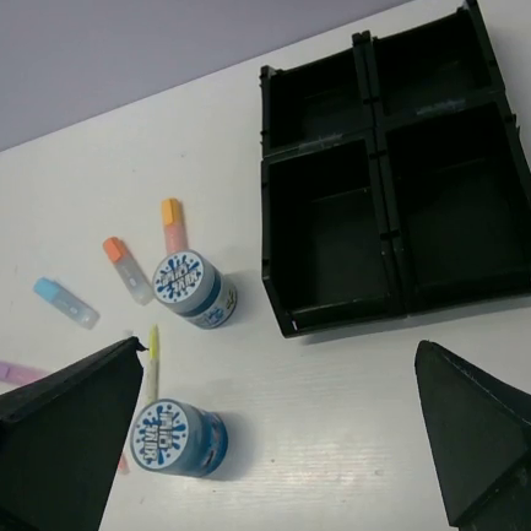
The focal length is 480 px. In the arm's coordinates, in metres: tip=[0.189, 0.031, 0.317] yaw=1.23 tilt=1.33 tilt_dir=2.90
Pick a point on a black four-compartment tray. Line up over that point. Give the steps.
Black four-compartment tray: pixel (346, 317)
Spot straight below the gripper: (423, 459)
Gap right in the image ≈ -0.052 m
Gap up in the image ≈ 0.124 m
Image right, in the arm's axes = (cos(yaw), sin(yaw)) = (cos(1.23), sin(1.23)) = (0.334, 0.942)
Image up, in the arm's axes = (-sin(yaw), cos(yaw)) = (-0.942, 0.334)
Move = gap right × image right + gap up × image up = -0.052 × (0.334, 0.942) + 0.124 × (-0.942, 0.334) = (-0.134, -0.008) m
Goal = tip + move = (0.189, 0.031) + (-0.134, -0.008) = (0.055, 0.023) m
Length of the move = √((-0.134)² + (-0.008)²) = 0.134 m
Lined up to begin with (within 0.02 m)? 0.134 ≥ 0.02, so no
